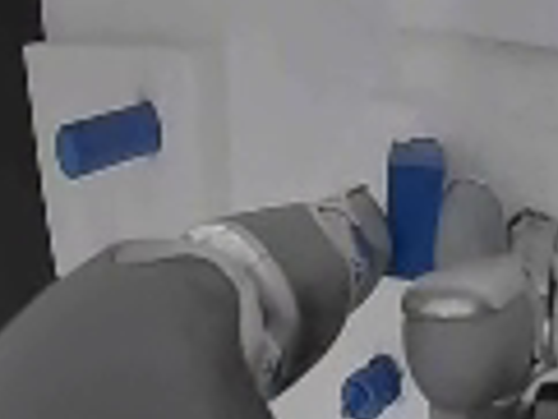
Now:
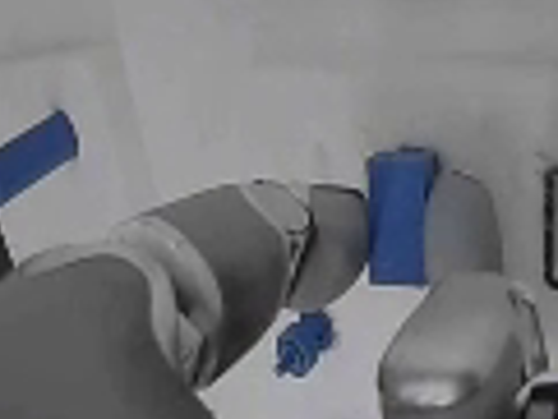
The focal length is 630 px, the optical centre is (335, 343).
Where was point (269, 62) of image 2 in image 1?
[395, 100]
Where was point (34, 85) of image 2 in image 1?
[122, 71]
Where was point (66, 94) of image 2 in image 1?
[158, 87]
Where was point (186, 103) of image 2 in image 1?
[290, 124]
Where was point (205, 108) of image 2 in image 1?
[310, 132]
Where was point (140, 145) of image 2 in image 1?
[227, 152]
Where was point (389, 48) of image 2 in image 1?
[525, 112]
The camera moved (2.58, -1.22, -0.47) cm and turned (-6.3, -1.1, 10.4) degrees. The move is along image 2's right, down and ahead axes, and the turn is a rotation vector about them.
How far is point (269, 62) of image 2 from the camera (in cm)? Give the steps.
Match in image 1: (395, 100)
Lens distortion: too large to triangulate
Depth by eye ≈ 16.5 cm
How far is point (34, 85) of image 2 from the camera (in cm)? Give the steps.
Match in image 1: (122, 71)
Lens distortion: too large to triangulate
Depth by eye ≈ 23.3 cm
